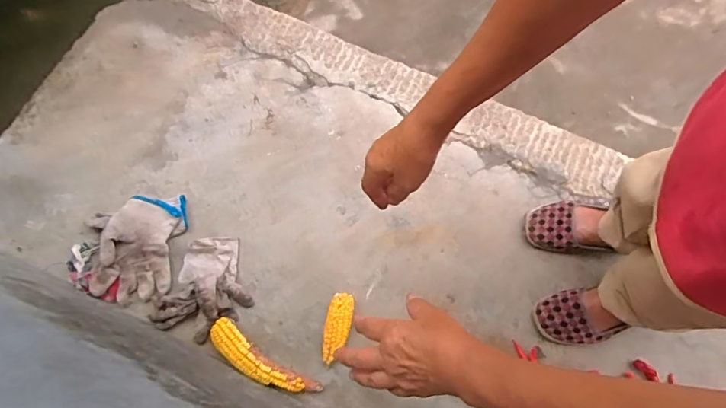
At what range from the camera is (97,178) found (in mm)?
842

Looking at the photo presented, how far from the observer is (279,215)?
0.823 metres

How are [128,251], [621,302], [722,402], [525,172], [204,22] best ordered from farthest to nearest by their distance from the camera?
[204,22] → [525,172] → [128,251] → [621,302] → [722,402]

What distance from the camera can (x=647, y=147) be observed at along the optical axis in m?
1.515

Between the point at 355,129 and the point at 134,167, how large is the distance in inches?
16.48

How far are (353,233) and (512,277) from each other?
0.289 metres

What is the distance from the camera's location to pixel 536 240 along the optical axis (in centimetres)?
78.8

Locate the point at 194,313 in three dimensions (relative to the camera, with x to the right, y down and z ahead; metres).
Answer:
(-0.275, 0.179, 0.744)

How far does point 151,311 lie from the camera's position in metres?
0.752

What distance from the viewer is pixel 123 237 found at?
75.5 cm

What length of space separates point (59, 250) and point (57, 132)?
0.232 metres

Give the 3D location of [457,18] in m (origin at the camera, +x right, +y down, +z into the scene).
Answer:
(0.359, -0.702, 1.724)

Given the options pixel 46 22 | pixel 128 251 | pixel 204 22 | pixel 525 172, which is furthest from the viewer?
pixel 46 22

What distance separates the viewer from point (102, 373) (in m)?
0.403

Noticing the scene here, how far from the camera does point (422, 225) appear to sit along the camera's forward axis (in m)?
0.809

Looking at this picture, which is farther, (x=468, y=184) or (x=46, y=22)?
(x=46, y=22)

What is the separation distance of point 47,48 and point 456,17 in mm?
1473

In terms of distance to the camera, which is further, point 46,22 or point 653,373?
point 46,22

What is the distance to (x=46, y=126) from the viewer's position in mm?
867

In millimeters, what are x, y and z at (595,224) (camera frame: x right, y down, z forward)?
(394, 34, 771)

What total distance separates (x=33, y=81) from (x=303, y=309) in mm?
1456

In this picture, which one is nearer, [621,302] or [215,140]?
[621,302]

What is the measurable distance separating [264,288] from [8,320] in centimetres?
39.0
